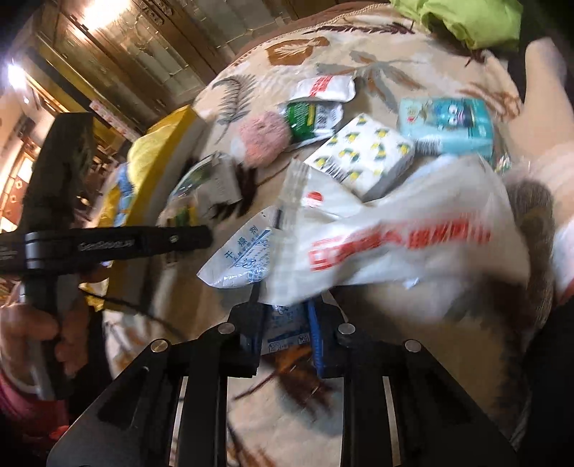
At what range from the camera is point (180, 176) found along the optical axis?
0.262m

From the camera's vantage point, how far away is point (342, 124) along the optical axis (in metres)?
0.177

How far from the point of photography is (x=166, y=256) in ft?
0.707

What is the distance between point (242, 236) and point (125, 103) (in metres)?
2.693

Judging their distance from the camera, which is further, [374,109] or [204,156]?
[204,156]

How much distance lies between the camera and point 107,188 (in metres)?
2.142

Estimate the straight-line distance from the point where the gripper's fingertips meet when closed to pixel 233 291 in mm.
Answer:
51

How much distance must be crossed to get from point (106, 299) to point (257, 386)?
0.173m

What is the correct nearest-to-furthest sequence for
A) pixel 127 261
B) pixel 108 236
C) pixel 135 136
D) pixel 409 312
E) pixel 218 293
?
pixel 108 236 < pixel 409 312 < pixel 218 293 < pixel 127 261 < pixel 135 136

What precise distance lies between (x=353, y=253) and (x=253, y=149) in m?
0.134

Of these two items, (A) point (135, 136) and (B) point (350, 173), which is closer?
(B) point (350, 173)

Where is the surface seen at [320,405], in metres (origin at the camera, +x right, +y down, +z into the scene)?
(0.021, 0.103, 0.104)

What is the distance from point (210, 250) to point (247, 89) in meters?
0.255

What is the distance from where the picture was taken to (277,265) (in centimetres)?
10.6

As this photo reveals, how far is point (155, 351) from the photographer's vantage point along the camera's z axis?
62 mm

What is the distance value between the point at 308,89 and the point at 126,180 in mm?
295

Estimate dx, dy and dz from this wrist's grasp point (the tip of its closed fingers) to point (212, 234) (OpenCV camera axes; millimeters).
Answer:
(-65, -37, 60)

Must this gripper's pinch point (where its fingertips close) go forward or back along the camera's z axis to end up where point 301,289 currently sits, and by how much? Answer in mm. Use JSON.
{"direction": "back", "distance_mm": 33}

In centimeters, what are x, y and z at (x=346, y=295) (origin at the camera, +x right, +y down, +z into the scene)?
(3.7, 3.7, 12.9)

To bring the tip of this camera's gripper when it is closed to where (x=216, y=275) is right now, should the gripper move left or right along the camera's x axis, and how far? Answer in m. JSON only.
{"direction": "left", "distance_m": 0.042}

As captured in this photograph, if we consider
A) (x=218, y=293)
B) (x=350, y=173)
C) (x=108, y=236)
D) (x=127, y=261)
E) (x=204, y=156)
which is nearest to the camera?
(x=108, y=236)

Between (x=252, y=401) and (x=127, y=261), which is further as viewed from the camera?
(x=127, y=261)

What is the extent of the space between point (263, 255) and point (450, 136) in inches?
5.75

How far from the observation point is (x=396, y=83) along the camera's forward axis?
0.561ft

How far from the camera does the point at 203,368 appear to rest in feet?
0.189

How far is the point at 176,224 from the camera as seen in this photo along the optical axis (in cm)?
19.4

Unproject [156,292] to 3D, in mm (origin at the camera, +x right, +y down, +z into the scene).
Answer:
(-137, 61, 204)
